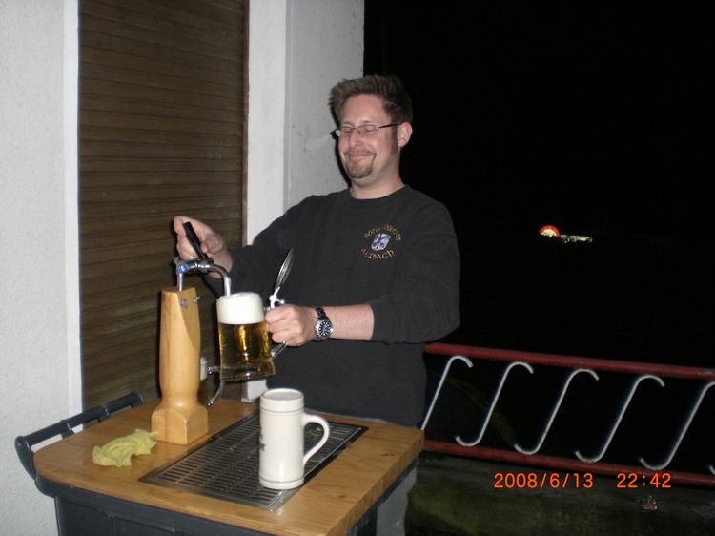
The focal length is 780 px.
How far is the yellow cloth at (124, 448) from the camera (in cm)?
156.1
